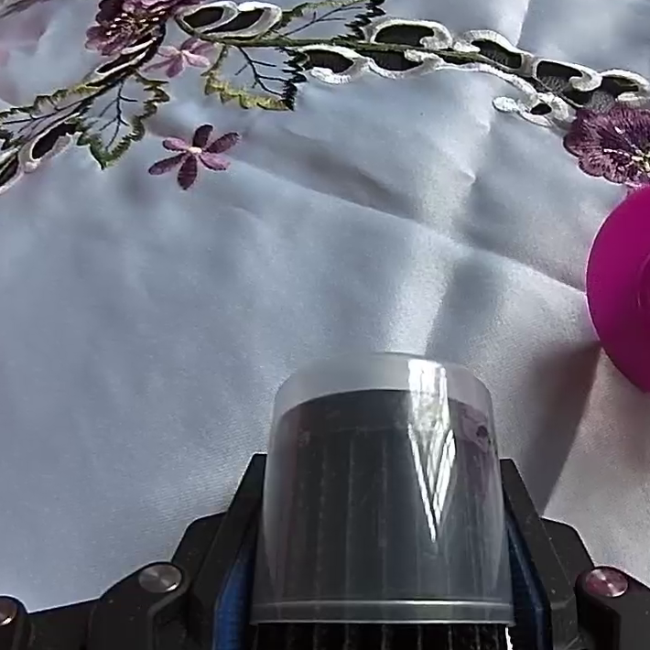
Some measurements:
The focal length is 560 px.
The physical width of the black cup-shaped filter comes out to 38mm.
